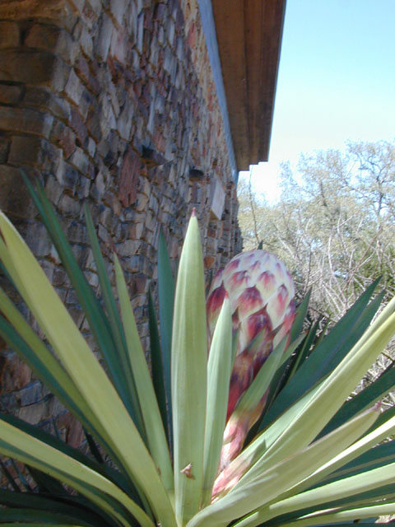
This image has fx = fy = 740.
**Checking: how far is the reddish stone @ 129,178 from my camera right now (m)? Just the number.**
4.35

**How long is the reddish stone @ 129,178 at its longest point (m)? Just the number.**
0.34

